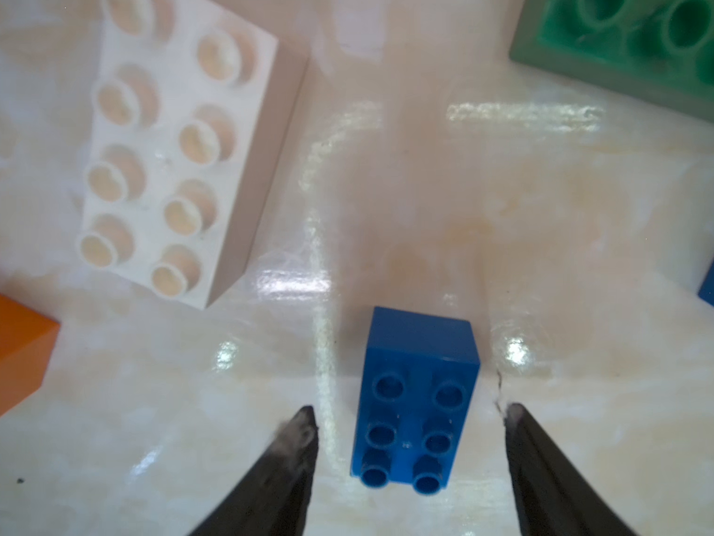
- planar end effector move to the small blue brick near 415,401: right: 2 millimetres / up: 17 millimetres
- required lateral move for the white brick near 175,139: left
- Tool tip up/down in camera frame to the white brick near 175,139: up
- axial distance tip to the white brick near 175,139: 6 millimetres
